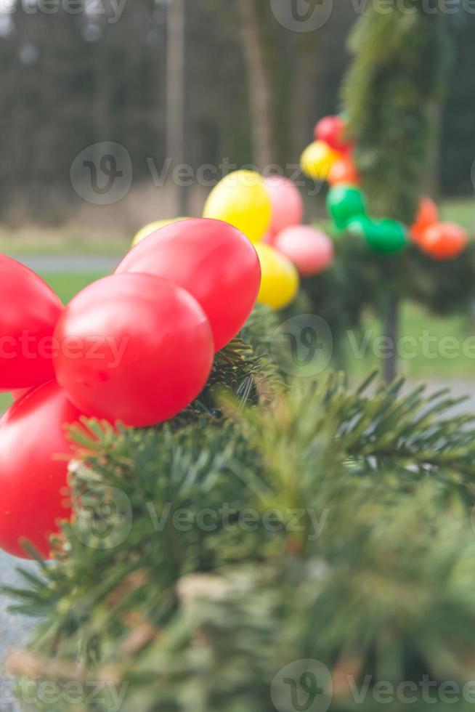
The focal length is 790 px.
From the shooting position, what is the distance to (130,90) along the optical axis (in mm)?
24188

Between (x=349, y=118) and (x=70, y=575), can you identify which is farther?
(x=349, y=118)

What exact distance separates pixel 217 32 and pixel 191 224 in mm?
22355

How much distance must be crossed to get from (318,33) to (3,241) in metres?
7.25

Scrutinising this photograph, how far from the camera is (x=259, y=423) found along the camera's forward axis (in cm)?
66

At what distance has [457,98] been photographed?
2545cm

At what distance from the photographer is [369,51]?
3.81m

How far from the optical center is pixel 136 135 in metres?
24.0

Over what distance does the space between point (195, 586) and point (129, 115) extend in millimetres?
24394

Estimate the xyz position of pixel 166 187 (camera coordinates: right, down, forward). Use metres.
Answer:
(-1.31, -3.11, 14.64)

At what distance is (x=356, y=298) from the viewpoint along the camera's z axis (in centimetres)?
373

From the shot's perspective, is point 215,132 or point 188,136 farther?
point 215,132

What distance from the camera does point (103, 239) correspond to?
15.5 metres

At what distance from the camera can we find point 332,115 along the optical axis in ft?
84.4

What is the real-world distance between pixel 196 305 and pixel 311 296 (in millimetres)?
2588

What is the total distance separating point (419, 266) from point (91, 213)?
13.4 m

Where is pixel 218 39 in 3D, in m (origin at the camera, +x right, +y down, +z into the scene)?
(-0.53, -8.70, 21.77)

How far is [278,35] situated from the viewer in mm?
9016

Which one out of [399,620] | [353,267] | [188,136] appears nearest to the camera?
[399,620]

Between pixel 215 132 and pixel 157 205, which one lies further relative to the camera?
pixel 215 132

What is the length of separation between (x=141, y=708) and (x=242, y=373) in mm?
568

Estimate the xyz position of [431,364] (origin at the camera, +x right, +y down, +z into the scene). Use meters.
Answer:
(1.87, 0.08, 7.62)

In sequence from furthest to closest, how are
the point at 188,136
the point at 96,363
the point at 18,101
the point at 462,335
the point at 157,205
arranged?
the point at 18,101 → the point at 157,205 → the point at 188,136 → the point at 462,335 → the point at 96,363
